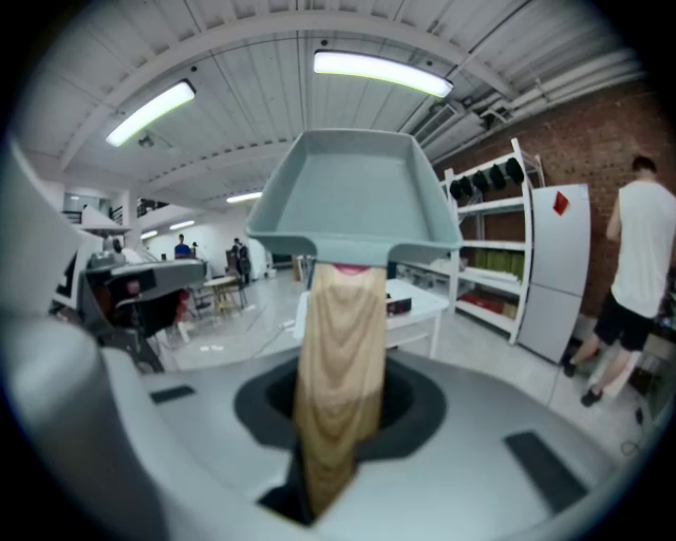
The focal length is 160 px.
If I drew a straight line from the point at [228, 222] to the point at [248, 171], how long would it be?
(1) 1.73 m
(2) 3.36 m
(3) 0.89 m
2
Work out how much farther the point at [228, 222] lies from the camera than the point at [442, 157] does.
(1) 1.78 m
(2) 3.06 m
2
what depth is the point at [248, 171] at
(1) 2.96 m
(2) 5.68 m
1
